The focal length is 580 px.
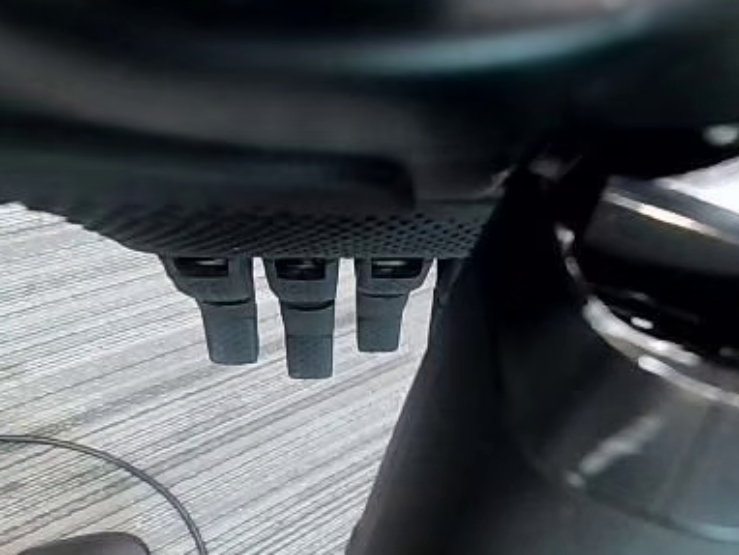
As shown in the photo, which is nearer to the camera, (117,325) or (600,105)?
(600,105)

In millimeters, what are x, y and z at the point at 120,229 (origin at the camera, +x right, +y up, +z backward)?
(-36, 7, -87)

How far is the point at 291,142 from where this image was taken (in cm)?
6.7

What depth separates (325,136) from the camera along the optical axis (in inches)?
2.61

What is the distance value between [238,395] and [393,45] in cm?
59.8

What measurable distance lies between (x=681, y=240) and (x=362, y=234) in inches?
1.78

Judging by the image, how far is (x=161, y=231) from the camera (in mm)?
88

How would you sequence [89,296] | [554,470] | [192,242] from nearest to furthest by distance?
[554,470] < [192,242] < [89,296]

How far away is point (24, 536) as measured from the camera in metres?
0.516

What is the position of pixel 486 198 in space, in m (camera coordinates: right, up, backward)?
(0.015, 0.010, -0.077)

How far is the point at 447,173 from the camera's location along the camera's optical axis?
0.072 metres

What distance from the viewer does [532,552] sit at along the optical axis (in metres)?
0.061

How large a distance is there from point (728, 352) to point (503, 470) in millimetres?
27

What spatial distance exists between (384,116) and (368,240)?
0.032m

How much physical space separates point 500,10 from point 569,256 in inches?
0.97

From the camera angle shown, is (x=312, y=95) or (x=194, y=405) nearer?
(x=312, y=95)

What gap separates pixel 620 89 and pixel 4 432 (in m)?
0.606

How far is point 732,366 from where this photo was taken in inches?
2.32

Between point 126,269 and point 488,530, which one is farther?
point 126,269

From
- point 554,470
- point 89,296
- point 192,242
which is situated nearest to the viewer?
point 554,470

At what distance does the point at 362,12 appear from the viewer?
0.055 meters

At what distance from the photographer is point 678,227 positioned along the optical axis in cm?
6.1

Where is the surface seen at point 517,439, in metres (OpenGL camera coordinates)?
(0.015, -0.017, -0.060)
